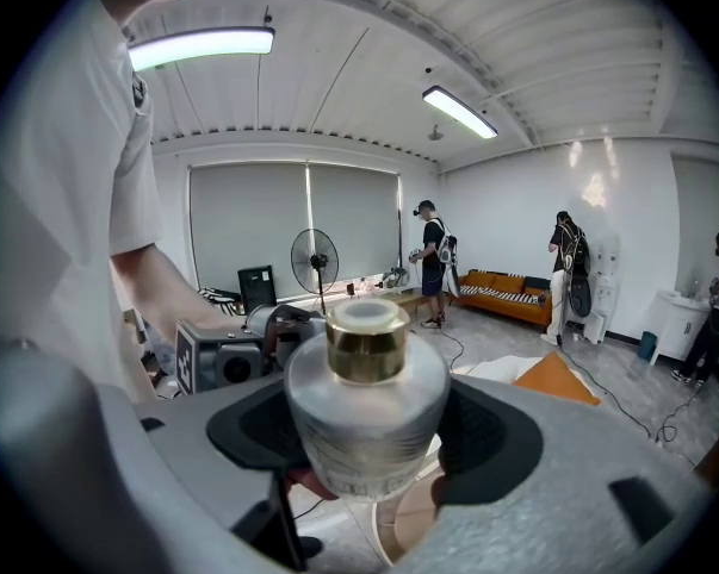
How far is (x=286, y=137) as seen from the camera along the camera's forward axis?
207.5cm

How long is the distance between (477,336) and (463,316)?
0.70 meters

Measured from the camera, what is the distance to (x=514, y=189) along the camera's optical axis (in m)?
2.21

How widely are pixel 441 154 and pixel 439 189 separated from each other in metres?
0.84

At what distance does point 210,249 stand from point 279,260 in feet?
3.48

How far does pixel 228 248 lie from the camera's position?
230.4 centimetres

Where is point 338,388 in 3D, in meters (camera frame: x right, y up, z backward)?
(-0.009, -0.043, -0.069)

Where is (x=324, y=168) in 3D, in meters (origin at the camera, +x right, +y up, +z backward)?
(-0.591, 1.988, -2.678)

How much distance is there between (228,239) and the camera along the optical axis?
228.0 cm

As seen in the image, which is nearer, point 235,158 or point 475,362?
point 475,362

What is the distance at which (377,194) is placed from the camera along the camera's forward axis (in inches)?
125.60

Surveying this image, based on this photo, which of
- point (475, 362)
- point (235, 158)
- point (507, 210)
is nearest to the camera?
point (475, 362)

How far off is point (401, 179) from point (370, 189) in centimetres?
72.6

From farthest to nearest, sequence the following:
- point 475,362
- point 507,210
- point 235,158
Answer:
point 507,210 → point 235,158 → point 475,362

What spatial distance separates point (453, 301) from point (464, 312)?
0.56 meters

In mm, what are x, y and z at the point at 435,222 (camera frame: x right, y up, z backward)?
(950, 816, -2067)

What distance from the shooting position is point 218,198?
2.09 metres

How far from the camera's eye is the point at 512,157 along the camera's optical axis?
2.06m

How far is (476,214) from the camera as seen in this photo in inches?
117.47

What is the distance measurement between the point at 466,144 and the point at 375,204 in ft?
6.80

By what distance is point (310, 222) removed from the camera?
9.090 ft

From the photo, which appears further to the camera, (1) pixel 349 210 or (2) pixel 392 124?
(1) pixel 349 210

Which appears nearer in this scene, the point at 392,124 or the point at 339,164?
the point at 392,124
